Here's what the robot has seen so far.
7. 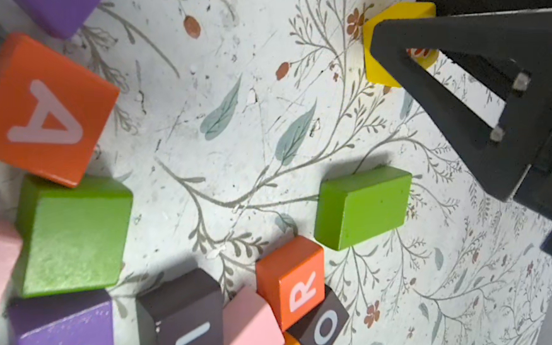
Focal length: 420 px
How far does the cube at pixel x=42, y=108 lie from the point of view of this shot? Approximately 97 mm.
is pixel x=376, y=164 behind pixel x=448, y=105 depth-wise yes
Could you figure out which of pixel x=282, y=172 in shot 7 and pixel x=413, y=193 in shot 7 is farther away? pixel x=413, y=193 in shot 7
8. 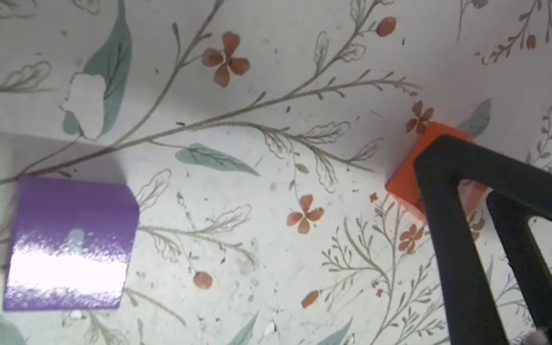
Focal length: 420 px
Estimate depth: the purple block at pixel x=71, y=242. Its depth is about 98 mm.
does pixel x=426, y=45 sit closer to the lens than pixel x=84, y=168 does no
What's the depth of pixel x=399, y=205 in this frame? Depth: 184 mm.
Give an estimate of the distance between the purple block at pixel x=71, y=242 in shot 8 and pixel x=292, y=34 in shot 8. I get 84 mm.
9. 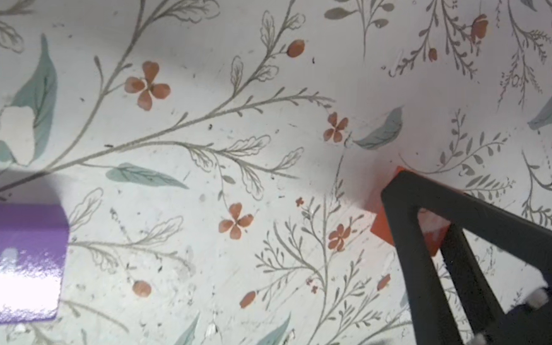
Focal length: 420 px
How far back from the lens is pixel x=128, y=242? 141 mm, roughly.
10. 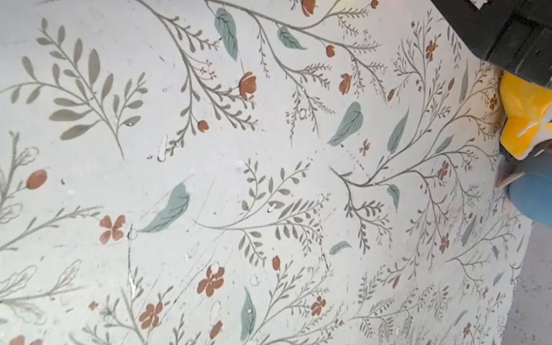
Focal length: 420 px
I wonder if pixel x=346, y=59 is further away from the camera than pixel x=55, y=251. yes
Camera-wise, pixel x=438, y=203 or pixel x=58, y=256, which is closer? Pixel x=58, y=256 is in front.
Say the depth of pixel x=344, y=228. Estimated at 295 mm.
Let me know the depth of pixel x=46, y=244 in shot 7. Looks like 108 mm.
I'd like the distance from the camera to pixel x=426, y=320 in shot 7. About 365 mm.
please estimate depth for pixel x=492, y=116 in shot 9 I'd estimate 240 mm.
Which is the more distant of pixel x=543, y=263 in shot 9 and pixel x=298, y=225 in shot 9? Pixel x=298, y=225 in shot 9 is the farther one.
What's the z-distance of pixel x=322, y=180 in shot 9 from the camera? Depth: 185 mm.
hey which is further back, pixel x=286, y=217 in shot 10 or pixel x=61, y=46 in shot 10 Probably pixel x=286, y=217 in shot 10.
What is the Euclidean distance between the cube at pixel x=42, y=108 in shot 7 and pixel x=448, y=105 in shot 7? roughly 150 mm
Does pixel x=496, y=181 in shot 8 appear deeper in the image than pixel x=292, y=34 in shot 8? yes
